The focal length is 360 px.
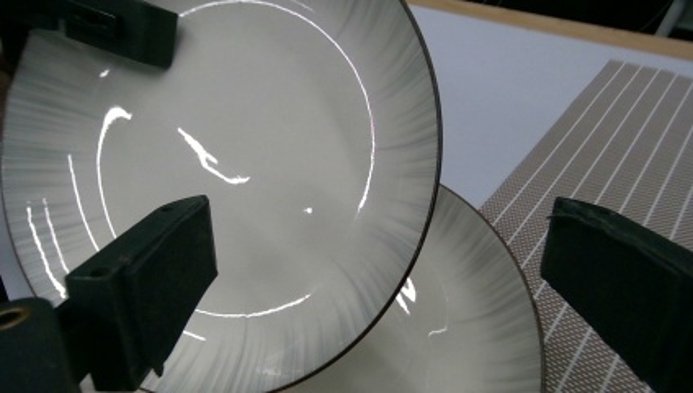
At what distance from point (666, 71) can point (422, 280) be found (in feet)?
1.010

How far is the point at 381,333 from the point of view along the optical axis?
16.4 cm

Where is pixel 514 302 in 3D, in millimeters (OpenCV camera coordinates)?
(65, 41, 138)

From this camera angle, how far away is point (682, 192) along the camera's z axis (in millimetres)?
211

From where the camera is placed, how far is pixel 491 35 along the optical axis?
15.10 inches

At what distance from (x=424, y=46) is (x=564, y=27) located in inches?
15.31

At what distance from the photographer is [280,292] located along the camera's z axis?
13.6cm

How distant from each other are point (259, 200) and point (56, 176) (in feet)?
0.295

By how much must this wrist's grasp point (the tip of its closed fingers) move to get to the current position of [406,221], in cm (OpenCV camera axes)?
(1.0, 0.2, 0.1)

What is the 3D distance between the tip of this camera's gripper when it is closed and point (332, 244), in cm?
2.7

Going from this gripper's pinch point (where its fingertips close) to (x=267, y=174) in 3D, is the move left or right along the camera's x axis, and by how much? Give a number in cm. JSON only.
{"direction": "left", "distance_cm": 4.1}

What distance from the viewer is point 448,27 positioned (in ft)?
1.334

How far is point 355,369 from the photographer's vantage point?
0.157 metres

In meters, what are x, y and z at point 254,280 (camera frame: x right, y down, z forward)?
(-0.036, 0.033, 0.140)

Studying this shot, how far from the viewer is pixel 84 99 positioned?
15.5 cm

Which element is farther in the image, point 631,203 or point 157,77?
point 631,203

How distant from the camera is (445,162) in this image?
0.823ft

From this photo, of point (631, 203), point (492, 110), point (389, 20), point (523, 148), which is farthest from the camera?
point (492, 110)

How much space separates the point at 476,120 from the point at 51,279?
0.278 metres

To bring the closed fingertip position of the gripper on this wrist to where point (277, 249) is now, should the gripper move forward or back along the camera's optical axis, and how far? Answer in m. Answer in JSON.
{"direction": "forward", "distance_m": 0.028}

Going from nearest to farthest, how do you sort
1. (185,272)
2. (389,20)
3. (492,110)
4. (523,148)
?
(185,272)
(389,20)
(523,148)
(492,110)

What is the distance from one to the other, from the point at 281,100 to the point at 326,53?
26mm

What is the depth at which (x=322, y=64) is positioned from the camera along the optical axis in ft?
0.443

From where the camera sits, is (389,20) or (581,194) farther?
(581,194)

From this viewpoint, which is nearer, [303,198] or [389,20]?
[389,20]

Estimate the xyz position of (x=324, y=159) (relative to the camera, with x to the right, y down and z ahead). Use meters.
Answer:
(-0.008, -0.014, 0.137)

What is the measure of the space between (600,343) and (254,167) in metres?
0.172
